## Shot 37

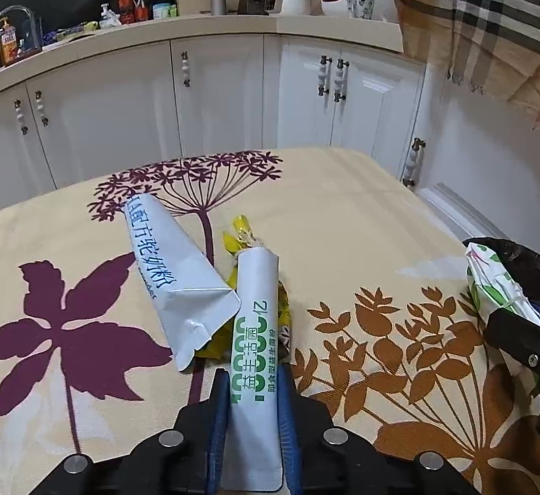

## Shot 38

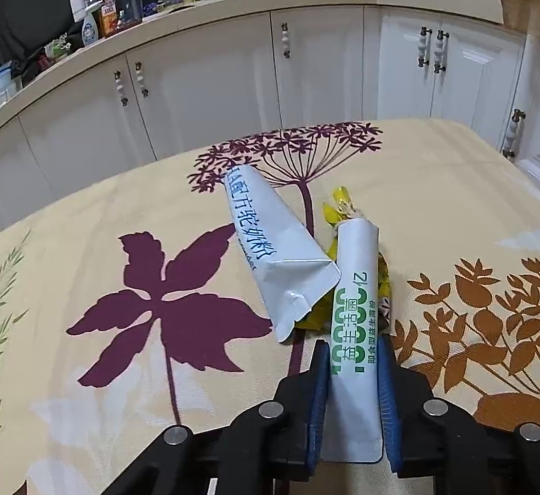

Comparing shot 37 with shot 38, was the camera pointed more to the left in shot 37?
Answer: no
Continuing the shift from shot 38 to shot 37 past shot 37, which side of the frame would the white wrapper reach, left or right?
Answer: left
